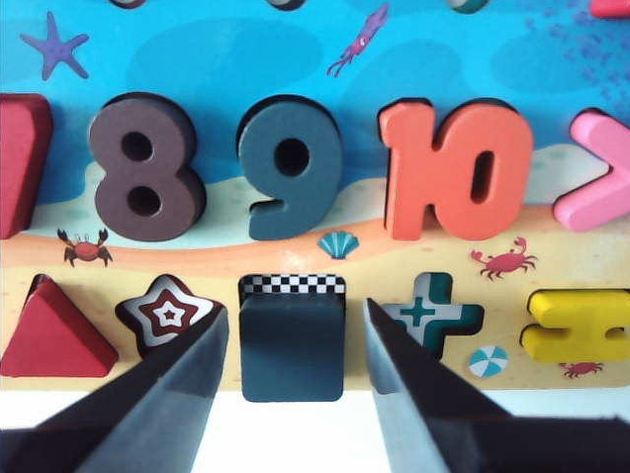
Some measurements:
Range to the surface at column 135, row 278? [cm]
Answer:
about 14.2 cm
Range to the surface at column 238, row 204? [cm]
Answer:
about 13.3 cm
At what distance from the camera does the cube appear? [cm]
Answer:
about 13.9 cm
